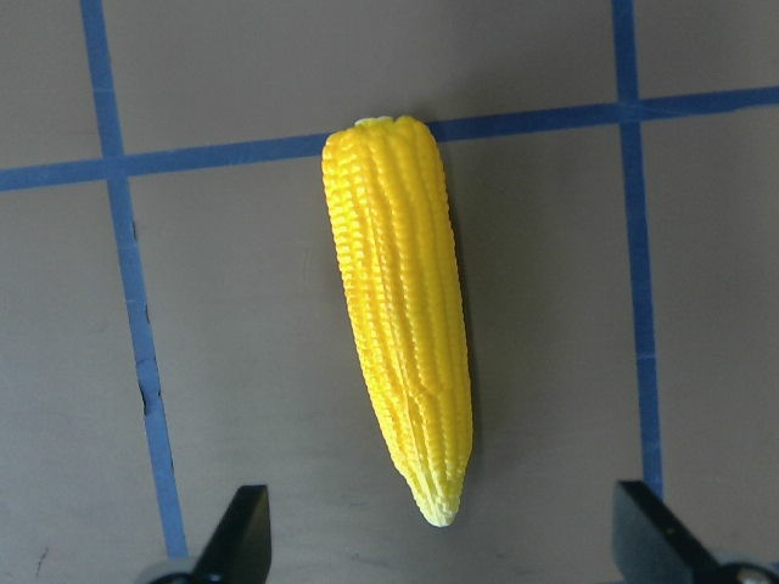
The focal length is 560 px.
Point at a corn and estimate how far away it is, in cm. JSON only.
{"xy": [382, 169], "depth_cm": 21.8}
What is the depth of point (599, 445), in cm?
27.8
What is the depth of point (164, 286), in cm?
26.4
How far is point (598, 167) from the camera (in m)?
0.262
